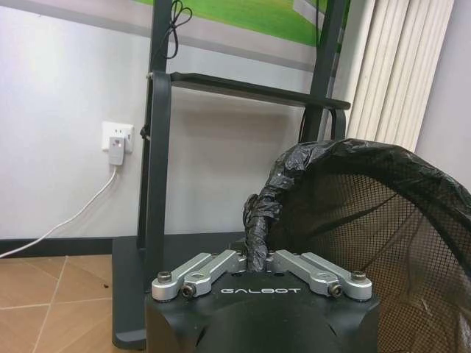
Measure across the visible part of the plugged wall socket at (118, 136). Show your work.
Actual size ≈ 9.0 cm
Edge pixels: (102, 135), (133, 138)
Size in the image = √((133 − 102)² + (138 − 135)²) = 31 px
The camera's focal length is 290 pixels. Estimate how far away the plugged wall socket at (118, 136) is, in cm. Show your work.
Depth = focal length × actual size / size in the image = 290 × 9.0 / 31 = 84.2 cm
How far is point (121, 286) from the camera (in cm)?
68.8
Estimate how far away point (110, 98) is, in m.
0.85
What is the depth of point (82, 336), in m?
0.64
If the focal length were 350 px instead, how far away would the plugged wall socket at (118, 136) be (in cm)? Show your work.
Depth = focal length × actual size / size in the image = 350 × 9.0 / 31 = 101.6 cm
